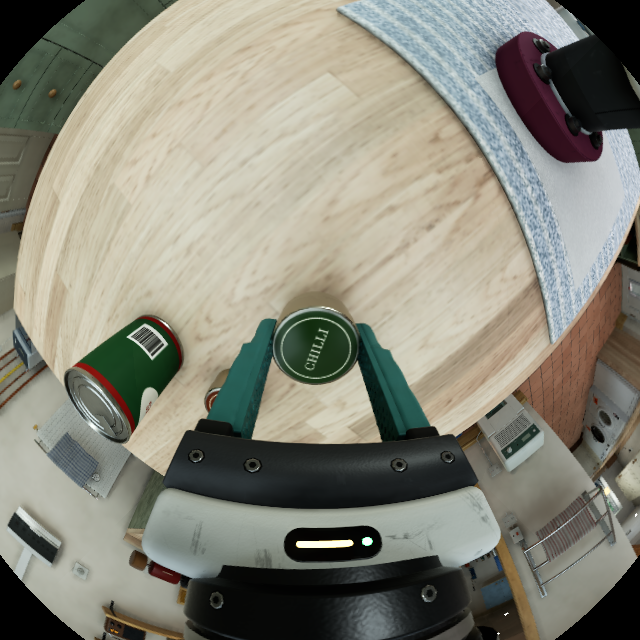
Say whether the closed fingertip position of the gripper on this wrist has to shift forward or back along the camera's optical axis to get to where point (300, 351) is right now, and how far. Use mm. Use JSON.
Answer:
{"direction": "back", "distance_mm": 24}

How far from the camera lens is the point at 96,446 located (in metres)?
1.009

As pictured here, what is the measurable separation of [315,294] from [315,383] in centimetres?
5.9

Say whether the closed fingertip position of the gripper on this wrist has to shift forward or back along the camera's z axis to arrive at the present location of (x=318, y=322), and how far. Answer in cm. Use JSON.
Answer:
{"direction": "back", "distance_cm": 3.1}

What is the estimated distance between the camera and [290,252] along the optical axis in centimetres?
18.9

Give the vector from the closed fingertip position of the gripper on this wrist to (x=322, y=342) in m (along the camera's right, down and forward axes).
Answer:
(0.005, 0.005, -0.026)

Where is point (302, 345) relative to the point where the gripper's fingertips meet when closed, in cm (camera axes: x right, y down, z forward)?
(-0.7, 0.7, -2.6)

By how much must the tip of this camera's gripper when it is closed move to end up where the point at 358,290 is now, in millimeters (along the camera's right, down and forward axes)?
(36, -34, 34)

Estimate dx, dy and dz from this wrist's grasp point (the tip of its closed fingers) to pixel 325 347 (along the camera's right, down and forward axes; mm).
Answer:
(7, 8, -25)

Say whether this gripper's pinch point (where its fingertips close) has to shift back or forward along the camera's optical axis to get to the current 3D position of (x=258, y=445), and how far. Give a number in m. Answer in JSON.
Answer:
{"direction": "back", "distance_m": 0.112}

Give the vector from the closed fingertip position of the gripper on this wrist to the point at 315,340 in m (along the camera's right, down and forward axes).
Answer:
(0.001, 0.004, -0.027)

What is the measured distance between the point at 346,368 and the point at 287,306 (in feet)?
0.184

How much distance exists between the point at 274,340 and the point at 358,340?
5.0 cm

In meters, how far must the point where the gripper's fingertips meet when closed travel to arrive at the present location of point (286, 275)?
0.059

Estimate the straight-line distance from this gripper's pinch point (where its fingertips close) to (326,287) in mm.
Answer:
49

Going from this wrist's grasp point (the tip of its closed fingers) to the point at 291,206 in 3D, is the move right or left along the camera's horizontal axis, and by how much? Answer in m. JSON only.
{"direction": "left", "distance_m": 0.019}

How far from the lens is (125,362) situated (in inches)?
5.54

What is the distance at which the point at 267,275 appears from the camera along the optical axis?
0.195 m

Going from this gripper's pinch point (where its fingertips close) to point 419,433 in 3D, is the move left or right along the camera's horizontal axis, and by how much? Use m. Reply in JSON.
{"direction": "right", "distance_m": 0.038}

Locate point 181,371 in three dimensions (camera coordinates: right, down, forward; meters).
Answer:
(-0.154, 0.057, 0.231)
